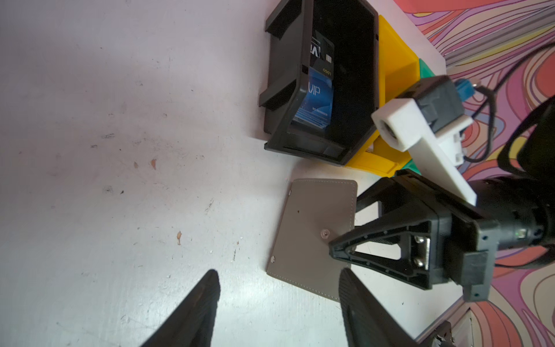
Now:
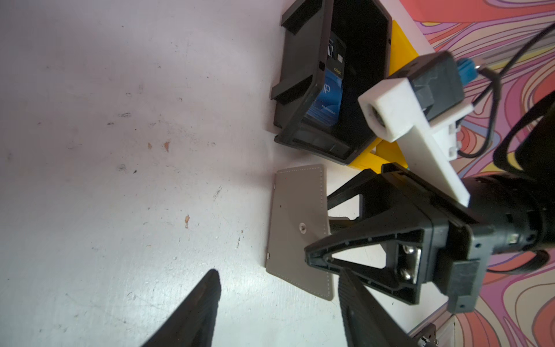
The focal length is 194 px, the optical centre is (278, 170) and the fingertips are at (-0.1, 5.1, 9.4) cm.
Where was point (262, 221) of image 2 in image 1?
[258, 231]
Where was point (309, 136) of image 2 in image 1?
[300, 141]
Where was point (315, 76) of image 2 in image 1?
[299, 81]
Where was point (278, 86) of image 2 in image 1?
[266, 92]
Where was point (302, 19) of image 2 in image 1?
[285, 23]
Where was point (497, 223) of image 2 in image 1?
[503, 219]
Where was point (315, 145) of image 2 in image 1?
[307, 148]
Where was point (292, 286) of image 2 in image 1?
[296, 293]
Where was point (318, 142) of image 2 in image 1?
[310, 146]
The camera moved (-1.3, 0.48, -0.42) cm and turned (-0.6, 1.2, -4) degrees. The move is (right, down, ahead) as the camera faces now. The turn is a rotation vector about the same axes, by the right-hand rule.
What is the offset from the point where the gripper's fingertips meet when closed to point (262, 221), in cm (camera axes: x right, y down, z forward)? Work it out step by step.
Match in image 1: (258, 231)
Lens distortion: small
Corrected for the turn = (258, 231) rotated by (0.6, -1.2, 4) degrees = (250, 227)
Parallax in x = 250 − 262 = -12 px
Pixels from centre = 250 − 278 = -28 px
Depth = (focal length × move right − pixels from centre × move ahead) ÷ parallax = (194 × (-1.3) − (-28) × (-0.42)) ÷ (-12) = (-252.2 − 11.76) ÷ (-12) = -263.96 ÷ (-12) = 22.0 cm
Right of the camera ≈ -1.9 cm
Down from the camera ≈ 5.4 cm
From the fingertips = (right, down, depth) − fingertips = (-1.9, 5.4, 22.0) − (-0.1, 5.1, 9.4) = (-1.8, 0.3, 12.6) cm
Would the fingertips close on that exact spot? no
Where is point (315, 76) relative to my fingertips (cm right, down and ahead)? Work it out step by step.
Match in image 1: (299, 81)
Lens distortion: small
Corrected for the turn = (299, 81) rotated by (0.6, -1.2, 4) degrees = (301, 80)
Parallax in x = 301 − 315 = -14 px
Pixels from centre = 301 − 278 = 23 px
Depth = (focal length × move right − pixels from centre × move ahead) ÷ parallax = (194 × (-1.3) − 23 × (-0.42)) ÷ (-14) = (-252.2 − (-9.66)) ÷ (-14) = -242.54 ÷ (-14) = 17.3 cm
Right of the camera ≈ 3.3 cm
Down from the camera ≈ -7.9 cm
From the fingertips = (right, down, depth) − fingertips = (3.3, -7.9, 17.3) − (-0.1, 5.1, 9.4) = (3.4, -13.0, 7.9) cm
Would the fingertips close on that exact spot? no
